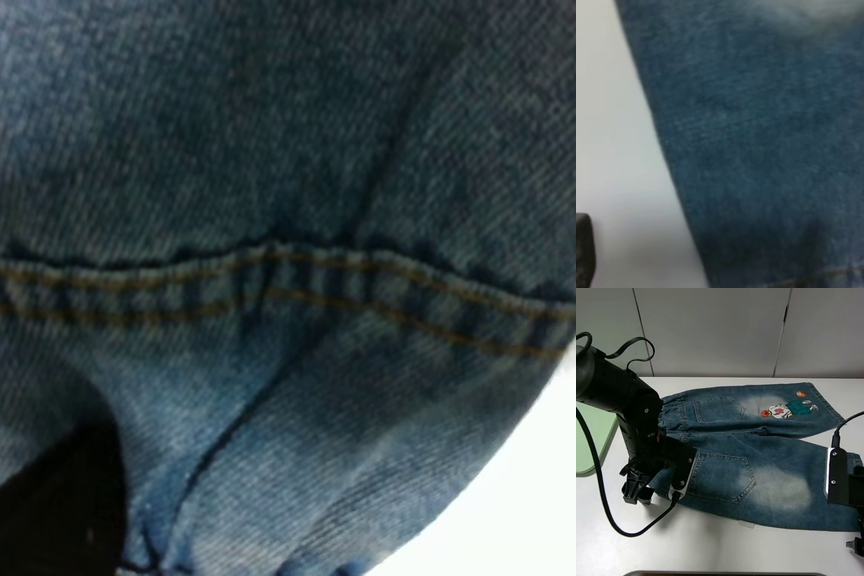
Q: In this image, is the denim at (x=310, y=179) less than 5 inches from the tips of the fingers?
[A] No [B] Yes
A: [B] Yes
